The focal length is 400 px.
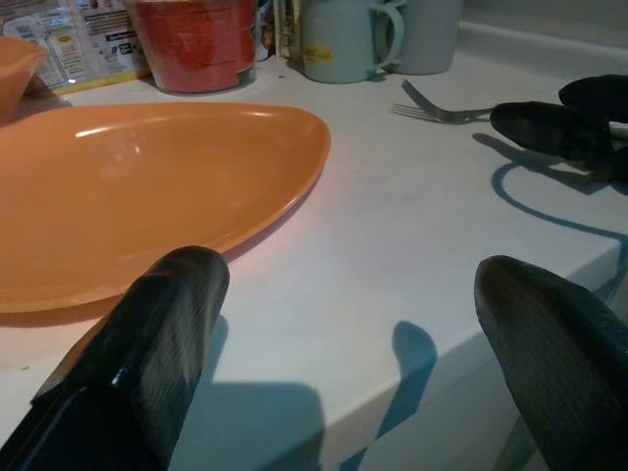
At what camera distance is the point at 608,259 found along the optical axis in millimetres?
194

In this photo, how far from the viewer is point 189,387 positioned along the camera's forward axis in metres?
0.079

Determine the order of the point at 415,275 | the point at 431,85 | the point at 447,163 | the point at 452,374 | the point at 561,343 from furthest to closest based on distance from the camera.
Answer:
1. the point at 431,85
2. the point at 447,163
3. the point at 415,275
4. the point at 452,374
5. the point at 561,343

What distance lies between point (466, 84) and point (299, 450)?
0.382 meters

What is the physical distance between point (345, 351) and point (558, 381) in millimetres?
86

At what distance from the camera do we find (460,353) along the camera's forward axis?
150mm

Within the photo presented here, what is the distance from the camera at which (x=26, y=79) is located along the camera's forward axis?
0.959 ft

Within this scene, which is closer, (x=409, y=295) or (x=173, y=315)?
(x=173, y=315)

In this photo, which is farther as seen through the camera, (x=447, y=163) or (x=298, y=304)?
(x=447, y=163)

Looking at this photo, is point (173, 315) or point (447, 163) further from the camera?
point (447, 163)

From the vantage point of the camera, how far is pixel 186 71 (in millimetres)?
381

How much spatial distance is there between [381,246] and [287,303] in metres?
0.058

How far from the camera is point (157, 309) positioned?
0.068m

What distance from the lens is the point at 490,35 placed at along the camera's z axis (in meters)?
0.442

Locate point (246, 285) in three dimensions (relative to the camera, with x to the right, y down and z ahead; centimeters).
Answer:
(-3.0, 2.3, 17.6)

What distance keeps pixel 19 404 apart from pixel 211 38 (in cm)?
33.5

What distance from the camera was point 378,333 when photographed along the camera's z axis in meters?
0.153

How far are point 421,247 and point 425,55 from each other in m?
0.301

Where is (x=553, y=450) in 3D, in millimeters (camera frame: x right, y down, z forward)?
(43, 39, 71)

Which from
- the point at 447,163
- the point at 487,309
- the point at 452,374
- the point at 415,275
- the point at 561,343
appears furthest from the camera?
the point at 447,163

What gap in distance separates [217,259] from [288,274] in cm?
8.4

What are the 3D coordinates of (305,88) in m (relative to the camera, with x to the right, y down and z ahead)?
(-0.010, -0.148, 0.404)

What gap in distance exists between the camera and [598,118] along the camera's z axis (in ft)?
0.713
